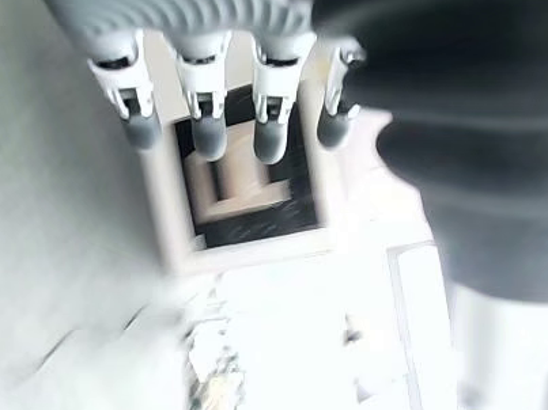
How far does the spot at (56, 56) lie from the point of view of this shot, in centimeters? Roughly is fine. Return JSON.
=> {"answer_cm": 120}
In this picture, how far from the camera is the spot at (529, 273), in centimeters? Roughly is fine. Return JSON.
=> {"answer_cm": 6}
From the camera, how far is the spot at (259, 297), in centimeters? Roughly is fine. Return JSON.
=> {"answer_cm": 171}
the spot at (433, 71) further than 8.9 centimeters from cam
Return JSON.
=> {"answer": false}
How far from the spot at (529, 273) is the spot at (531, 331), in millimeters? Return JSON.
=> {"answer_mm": 16}
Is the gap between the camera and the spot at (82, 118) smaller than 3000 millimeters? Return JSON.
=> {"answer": true}
